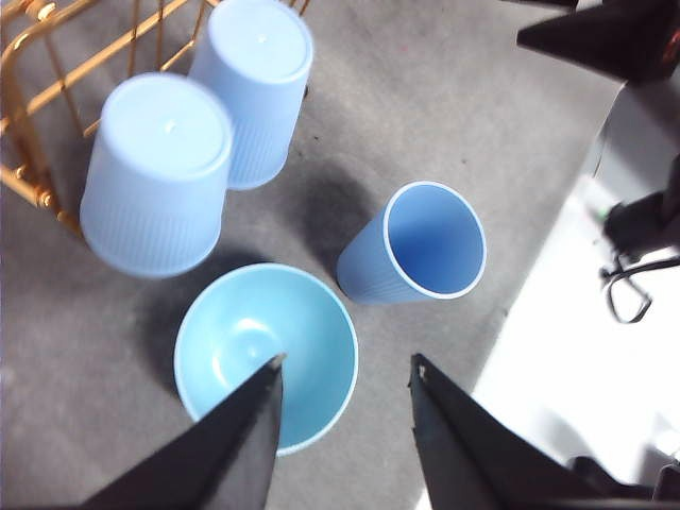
Question: Would the cup at (417, 248) go between two walls 0.2 metres apart?
Answer: yes

Question: How far is the rack at (43, 118) from the cup at (417, 248)?
Answer: Roughly 0.294 metres in a straight line.

